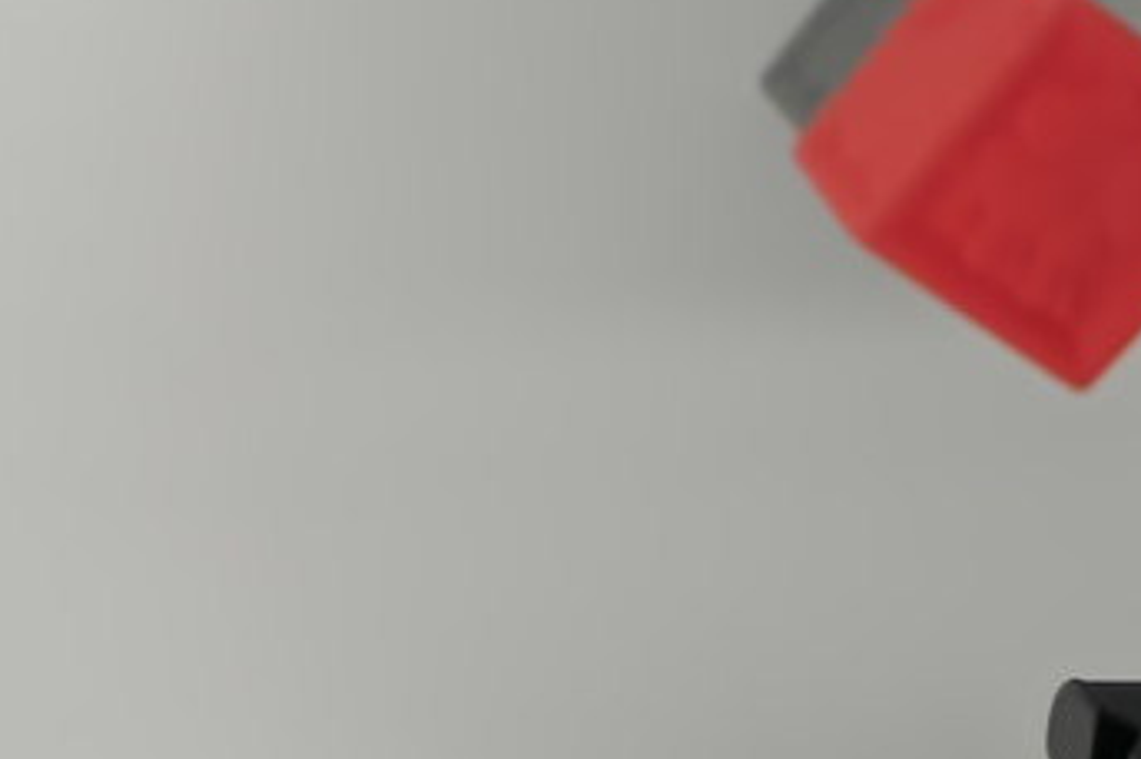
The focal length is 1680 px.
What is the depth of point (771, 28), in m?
0.390
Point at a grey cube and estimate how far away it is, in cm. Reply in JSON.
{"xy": [870, 14], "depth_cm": 36.5}
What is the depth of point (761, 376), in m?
0.421
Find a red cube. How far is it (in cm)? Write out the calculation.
Location: (1043, 157)
Edge pixels: (928, 294), (1138, 37)
Size in the image = √((1138 − 928)² + (294 − 37)²) = 332 px
Actual size ≈ 5.5 cm
Distance from the camera = focal length × actual size ÷ size in the image = 1680 × 5.5 ÷ 332 = 27.8 cm
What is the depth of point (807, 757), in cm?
46.1
